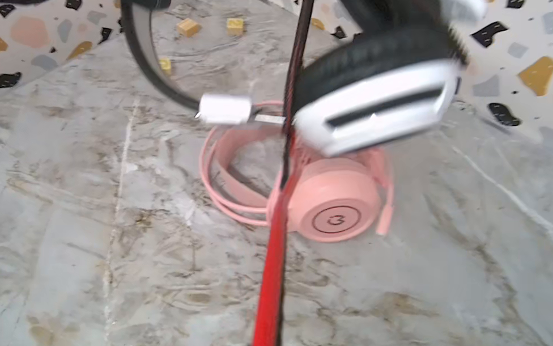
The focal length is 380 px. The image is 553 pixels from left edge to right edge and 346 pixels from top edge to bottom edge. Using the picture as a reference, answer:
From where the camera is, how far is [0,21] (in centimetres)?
56.5

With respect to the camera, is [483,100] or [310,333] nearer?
[310,333]

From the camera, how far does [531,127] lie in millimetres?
608

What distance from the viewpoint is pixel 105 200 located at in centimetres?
46.7

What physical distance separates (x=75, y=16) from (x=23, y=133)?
25.7 centimetres

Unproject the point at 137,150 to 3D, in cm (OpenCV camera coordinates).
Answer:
(-19.7, -3.0, 51.7)

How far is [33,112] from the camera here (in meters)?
0.542

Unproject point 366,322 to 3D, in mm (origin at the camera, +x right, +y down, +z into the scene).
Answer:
(90, 143, 416)

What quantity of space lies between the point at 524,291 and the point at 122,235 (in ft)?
1.492

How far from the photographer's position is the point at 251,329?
398 mm

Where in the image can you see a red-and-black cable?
(269, 273)

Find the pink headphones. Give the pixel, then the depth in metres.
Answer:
(337, 205), 0.399 metres

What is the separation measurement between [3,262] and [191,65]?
384mm

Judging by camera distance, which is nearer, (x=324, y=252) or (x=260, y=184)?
(x=324, y=252)

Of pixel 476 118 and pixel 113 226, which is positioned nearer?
pixel 113 226

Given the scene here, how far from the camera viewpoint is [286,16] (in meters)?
0.739

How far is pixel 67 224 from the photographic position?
44.3 cm

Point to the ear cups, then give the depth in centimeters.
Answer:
(382, 94), 20.2 centimeters

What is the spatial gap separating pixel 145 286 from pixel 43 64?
48.4cm

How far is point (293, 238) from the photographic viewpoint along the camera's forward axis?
46.2 cm
